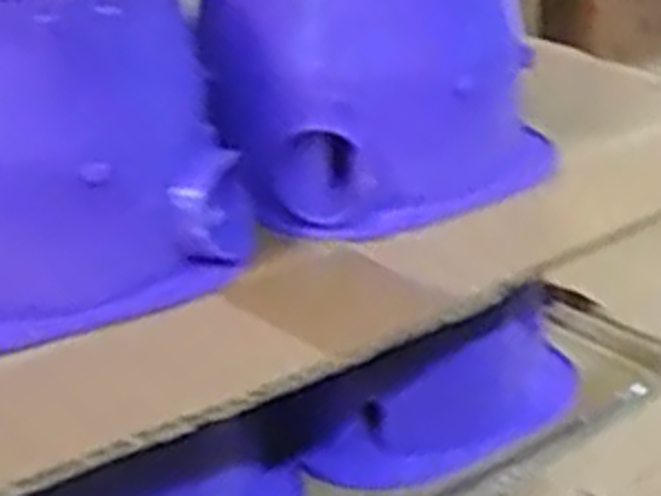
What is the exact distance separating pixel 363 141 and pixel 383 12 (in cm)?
4.6

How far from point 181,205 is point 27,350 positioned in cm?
6.4

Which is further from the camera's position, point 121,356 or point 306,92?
point 306,92

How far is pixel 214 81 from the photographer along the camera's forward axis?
46.7cm

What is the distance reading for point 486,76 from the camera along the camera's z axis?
46.5 cm

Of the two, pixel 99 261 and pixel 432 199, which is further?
pixel 432 199

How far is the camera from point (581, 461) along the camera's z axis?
2835mm

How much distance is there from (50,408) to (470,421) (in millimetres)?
200

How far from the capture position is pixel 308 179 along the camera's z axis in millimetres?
456

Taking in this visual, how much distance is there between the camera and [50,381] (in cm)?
38.3

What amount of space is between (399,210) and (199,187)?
0.267ft

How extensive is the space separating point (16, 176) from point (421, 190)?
0.510ft

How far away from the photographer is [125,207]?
1.313 feet

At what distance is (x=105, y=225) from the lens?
1.333 ft

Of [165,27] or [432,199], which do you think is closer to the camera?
[165,27]

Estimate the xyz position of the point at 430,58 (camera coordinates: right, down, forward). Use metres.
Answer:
(0.034, -0.065, 0.441)

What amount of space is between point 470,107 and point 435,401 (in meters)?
0.118

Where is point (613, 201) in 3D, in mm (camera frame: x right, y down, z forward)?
(104, -17, 466)

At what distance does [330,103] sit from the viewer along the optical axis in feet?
1.466

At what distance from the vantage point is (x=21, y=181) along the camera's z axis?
38.3 centimetres

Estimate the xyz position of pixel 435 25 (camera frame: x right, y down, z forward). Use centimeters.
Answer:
(3.6, -7.6, 43.6)
